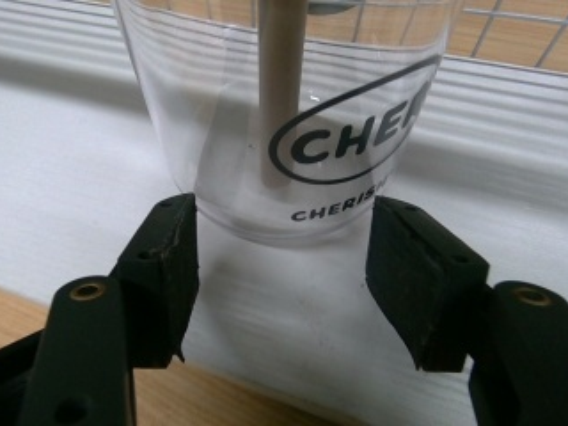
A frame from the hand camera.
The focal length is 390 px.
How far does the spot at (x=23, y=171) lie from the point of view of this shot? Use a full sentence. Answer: The spot at (x=23, y=171) lies at roughly 13.6 centimetres from the camera.
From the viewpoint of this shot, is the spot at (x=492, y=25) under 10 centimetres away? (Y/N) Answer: N
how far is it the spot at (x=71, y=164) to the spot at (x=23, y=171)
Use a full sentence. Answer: The vector from the spot at (x=71, y=164) to the spot at (x=23, y=171) has a length of 1.8 centimetres.
